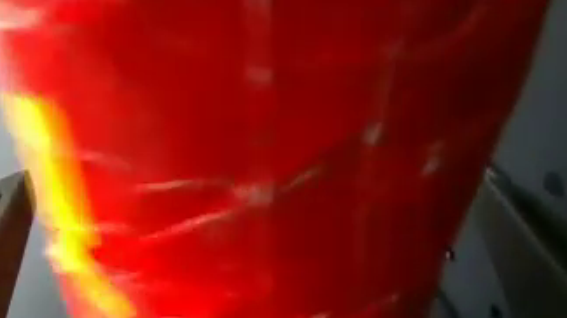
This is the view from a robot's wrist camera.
additional distance point 538,110 beyond point 504,240 ... 2.1cm
depth at point 515,283 ... 11.0cm
sensor-to-point 511,254 distance ... 11.2cm
